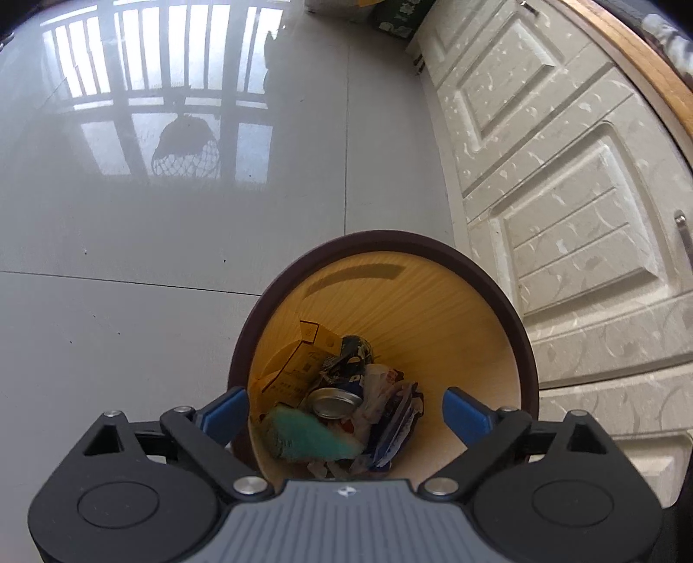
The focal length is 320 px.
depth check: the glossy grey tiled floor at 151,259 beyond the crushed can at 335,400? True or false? True.
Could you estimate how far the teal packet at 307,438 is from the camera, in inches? Approximately 11.8 inches.
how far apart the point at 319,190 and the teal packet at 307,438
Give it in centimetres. Approximately 41.1 centimetres.
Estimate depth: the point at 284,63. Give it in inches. Approximately 24.0 inches.
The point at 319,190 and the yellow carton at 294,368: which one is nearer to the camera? The yellow carton at 294,368.
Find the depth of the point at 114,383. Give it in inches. Approximately 13.9 inches.
